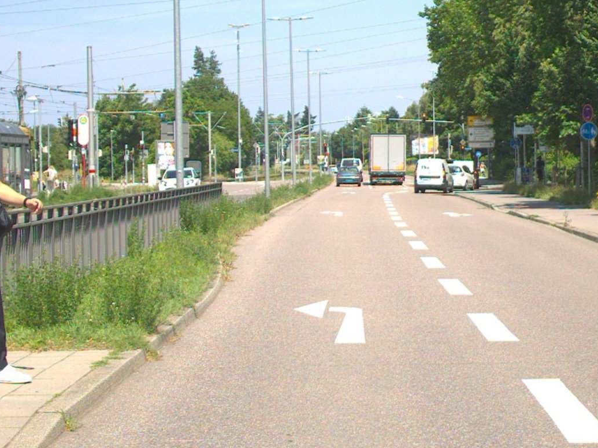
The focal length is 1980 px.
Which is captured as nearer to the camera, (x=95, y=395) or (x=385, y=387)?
(x=95, y=395)

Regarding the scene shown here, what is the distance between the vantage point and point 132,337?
49.2 feet

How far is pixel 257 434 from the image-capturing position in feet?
35.9

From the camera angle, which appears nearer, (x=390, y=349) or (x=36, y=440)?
(x=36, y=440)

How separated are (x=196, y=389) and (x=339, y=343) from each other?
10.9 feet

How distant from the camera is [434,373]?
45.9 ft

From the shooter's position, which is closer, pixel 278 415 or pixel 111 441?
pixel 111 441

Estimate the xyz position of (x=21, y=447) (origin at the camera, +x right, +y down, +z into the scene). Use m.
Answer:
(-1.40, 1.12, 10.13)

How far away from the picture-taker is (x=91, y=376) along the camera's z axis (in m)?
12.9

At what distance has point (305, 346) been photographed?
1606 centimetres

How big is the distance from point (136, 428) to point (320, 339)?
5571 millimetres

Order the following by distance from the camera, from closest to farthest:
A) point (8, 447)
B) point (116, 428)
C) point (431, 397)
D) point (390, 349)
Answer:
point (8, 447)
point (116, 428)
point (431, 397)
point (390, 349)

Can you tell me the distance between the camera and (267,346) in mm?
16189

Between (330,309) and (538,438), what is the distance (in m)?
9.31

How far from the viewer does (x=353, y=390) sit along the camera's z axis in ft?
42.5

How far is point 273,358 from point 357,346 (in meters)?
1.12

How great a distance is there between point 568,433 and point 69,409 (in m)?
2.80

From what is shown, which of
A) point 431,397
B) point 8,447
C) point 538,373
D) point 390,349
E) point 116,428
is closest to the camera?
point 8,447

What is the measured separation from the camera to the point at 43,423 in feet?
35.3

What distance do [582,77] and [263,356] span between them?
5593 centimetres

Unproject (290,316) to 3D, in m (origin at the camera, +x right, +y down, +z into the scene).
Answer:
(-0.08, 0.89, 19.30)

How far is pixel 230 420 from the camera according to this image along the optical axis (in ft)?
37.9

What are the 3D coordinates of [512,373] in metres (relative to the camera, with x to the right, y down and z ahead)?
(1.50, 1.05, 13.90)
